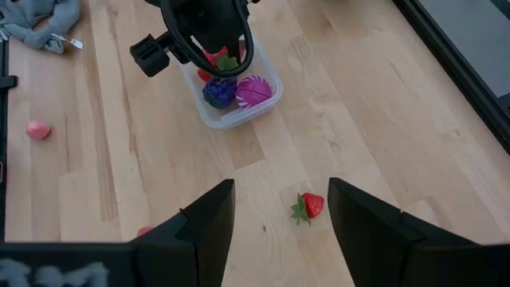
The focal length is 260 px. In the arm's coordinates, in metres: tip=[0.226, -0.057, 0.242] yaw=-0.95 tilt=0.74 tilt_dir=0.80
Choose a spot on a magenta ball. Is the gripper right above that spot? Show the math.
Magenta ball: at (253, 92)
Spot straight below the gripper: (294, 227)
Offset right in the image ≈ -0.047 m
Offset up in the image ≈ 0.181 m
Image right, in the arm's axes = (cos(yaw), sin(yaw)) = (cos(-0.95), sin(-0.95)) = (0.582, -0.813)
Image up, in the arm's axes = (-sin(yaw), cos(yaw)) = (0.813, 0.582)
Move = offset right · image right + offset up · image up = -0.047 · (0.582, -0.813) + 0.181 · (0.813, 0.582) = (0.120, 0.144) m
Target = tip + move = (0.226, -0.057) + (0.120, 0.144) = (0.346, 0.087) m
Distance to move = √(0.120² + 0.144²) = 0.187 m
Lined up (within 0.02 m)? 0.187 ≥ 0.02, so no
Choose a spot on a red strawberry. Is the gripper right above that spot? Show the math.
Red strawberry: at (308, 207)
Spot straight below the gripper: (294, 227)
Offset right in the image ≈ 0.019 m
Offset up in the image ≈ 0.022 m
Image right, in the arm's axes = (cos(yaw), sin(yaw)) = (cos(-0.95), sin(-0.95)) = (0.582, -0.813)
Image up, in the arm's axes = (-sin(yaw), cos(yaw)) = (0.813, 0.582)
Move = offset right · image right + offset up · image up = 0.019 · (0.582, -0.813) + 0.022 · (0.813, 0.582) = (0.029, -0.003) m
Target = tip + move = (0.226, -0.057) + (0.029, -0.003) = (0.255, -0.060) m
Distance to move = √(0.029² + (-0.003)²) = 0.029 m
Lined up (within 0.02 m)? 0.029 ≥ 0.02, so no
